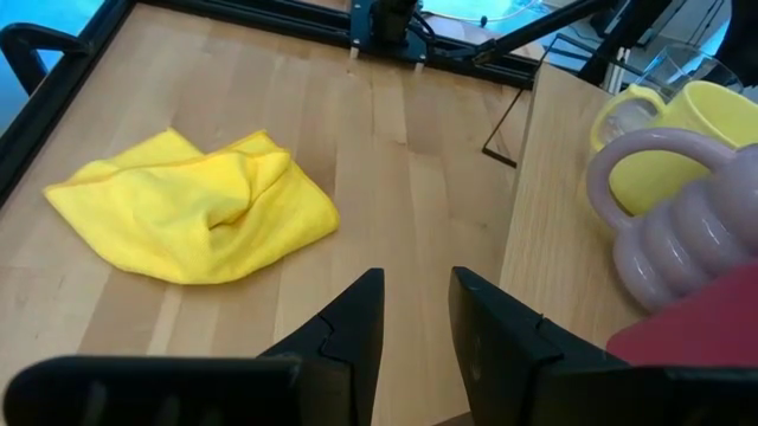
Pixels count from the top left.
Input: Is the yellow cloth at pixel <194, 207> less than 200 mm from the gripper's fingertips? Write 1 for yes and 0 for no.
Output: 0
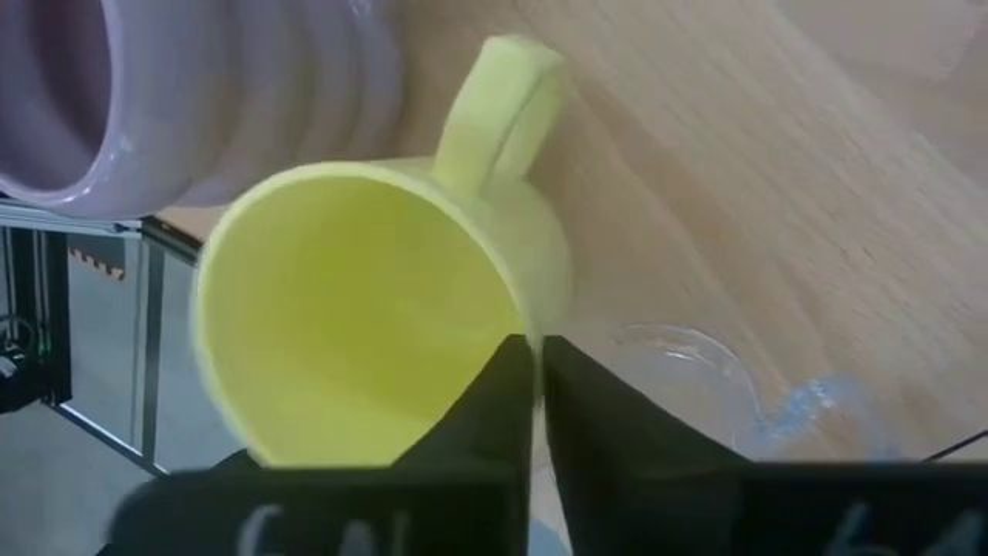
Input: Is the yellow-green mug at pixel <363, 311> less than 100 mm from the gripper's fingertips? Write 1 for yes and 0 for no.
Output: 1
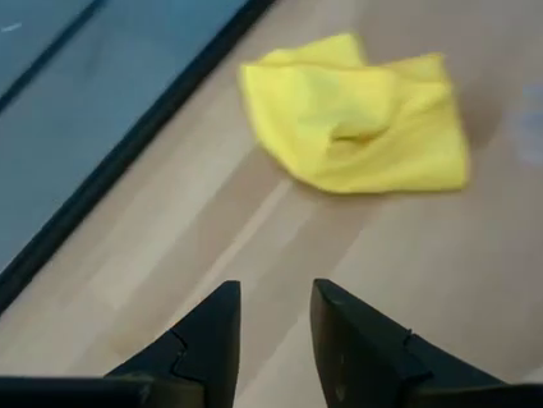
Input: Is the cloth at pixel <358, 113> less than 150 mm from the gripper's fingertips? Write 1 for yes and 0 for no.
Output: 0
